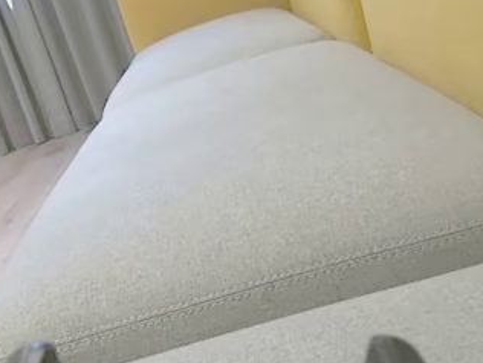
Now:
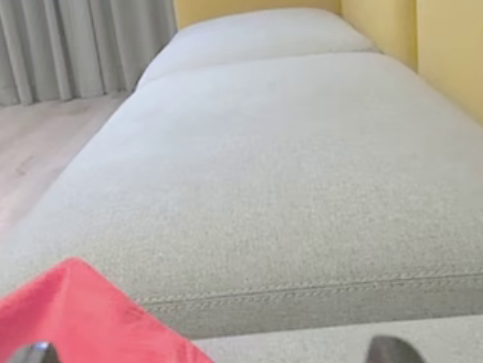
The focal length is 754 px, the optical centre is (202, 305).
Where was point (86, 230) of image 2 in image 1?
[64, 262]
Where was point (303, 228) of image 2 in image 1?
[272, 221]
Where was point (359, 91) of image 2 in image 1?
[314, 79]
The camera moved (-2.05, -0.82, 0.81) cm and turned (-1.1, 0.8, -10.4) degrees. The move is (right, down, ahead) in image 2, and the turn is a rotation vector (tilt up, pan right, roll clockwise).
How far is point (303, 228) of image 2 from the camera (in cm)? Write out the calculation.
In image 1: (272, 221)
Lens distortion: small
Corrected for the turn = (272, 221) rotated by (1.1, -0.8, 10.4) degrees = (277, 220)
Disparity in x = 277 − 303 = -26 px
Pixels from centre = 277 − 202 = 75 px
Depth = (focal length × move right − pixels from centre × move ahead) / disparity = (754 × (-2.05) − 75 × 0.81) / (-26) = (-1545.7 − 60.75) / (-26) = -1606.45 / (-26) = 61.8 cm
